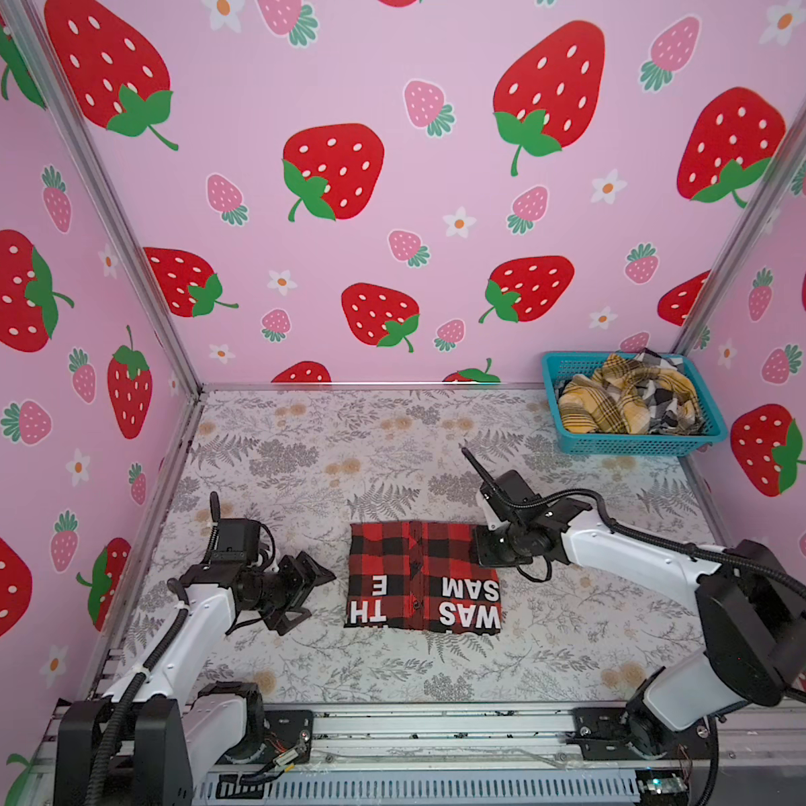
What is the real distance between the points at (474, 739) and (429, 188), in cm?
94.1
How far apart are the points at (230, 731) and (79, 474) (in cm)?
50.4
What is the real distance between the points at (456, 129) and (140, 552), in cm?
99.7
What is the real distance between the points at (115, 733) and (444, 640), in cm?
53.4
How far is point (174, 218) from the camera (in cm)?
93.8
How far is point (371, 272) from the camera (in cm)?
103.8
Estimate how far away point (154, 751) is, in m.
0.401
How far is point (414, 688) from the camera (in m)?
0.803
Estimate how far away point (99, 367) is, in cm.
88.8
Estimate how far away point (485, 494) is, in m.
0.737
